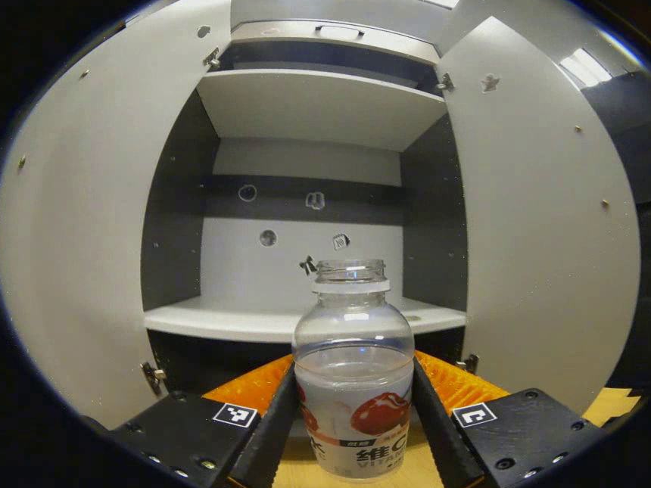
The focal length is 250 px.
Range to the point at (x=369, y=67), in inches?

16.2 in

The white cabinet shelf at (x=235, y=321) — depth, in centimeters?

29.5 cm

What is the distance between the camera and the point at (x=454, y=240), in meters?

0.353 m

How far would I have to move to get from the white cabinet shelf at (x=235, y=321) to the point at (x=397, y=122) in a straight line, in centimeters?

50.7 cm

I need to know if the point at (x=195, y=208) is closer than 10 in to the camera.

No

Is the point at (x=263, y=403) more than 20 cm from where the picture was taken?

No

